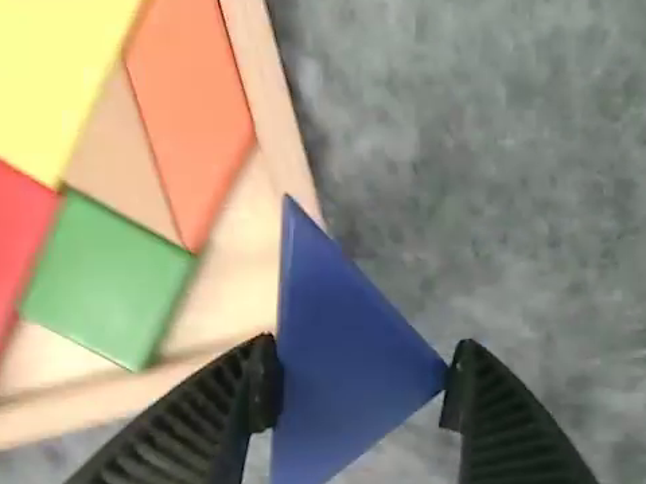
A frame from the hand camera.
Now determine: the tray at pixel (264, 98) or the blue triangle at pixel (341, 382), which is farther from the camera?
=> the tray
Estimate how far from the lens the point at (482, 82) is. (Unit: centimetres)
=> 15.6 centimetres
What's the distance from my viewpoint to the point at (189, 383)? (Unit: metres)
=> 0.108 metres
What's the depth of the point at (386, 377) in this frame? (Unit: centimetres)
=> 12.5 centimetres
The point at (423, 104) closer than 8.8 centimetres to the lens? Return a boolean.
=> false
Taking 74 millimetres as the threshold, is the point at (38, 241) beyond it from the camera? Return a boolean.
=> true
